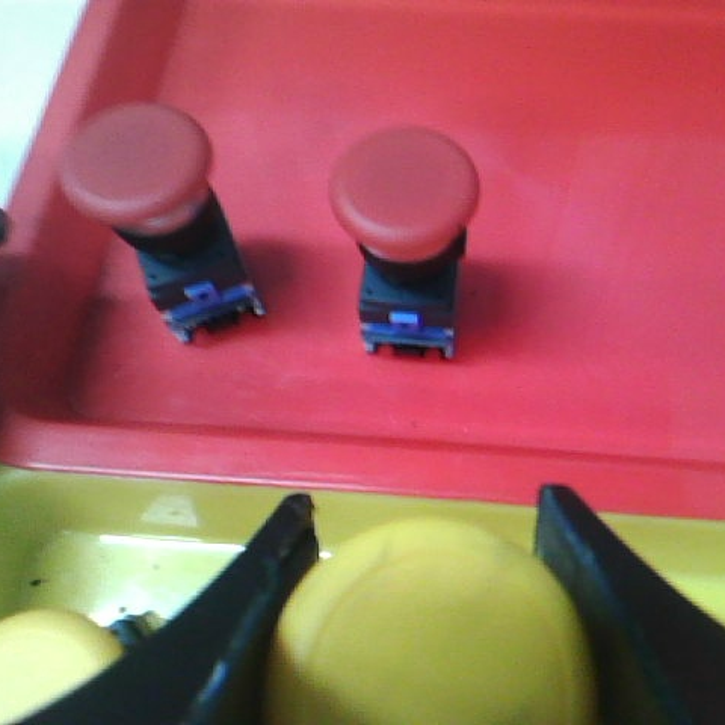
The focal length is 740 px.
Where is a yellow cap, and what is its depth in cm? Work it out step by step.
Position in the image: (431, 623)
Opposite edges: (280, 622), (579, 622)
Span in pixels = 579 - 280 = 299 px
Physical span ~ 3.4 cm
Depth = focal length * physical span / span in pixels = 740 * 3.4 / 299 = 8.4 cm
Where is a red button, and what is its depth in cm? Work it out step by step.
Position in the image: (404, 189)
Opposite edges: (360, 243), (448, 137)
Span in pixels = sqrt((448 - 360)**2 + (243 - 137)**2) = 138 px
Physical span ~ 3.7 cm
Depth = focal length * physical span / span in pixels = 740 * 3.7 / 138 = 19.8 cm
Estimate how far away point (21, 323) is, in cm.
22.9
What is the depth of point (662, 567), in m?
0.22
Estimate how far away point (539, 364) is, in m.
0.25
